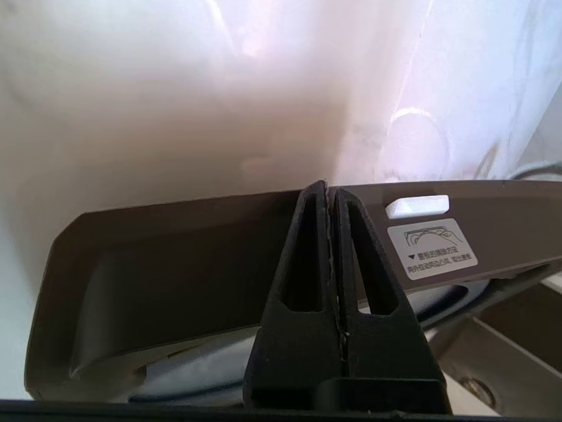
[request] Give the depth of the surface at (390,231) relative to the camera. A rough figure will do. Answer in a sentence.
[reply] Its depth is about 14 centimetres.
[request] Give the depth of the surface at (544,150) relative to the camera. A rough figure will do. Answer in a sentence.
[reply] Its depth is about 79 centimetres.
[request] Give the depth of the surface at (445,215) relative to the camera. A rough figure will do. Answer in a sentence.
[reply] Its depth is about 16 centimetres.
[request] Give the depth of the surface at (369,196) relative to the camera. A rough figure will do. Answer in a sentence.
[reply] Its depth is about 15 centimetres.
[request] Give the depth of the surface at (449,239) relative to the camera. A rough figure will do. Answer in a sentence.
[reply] Its depth is about 15 centimetres.
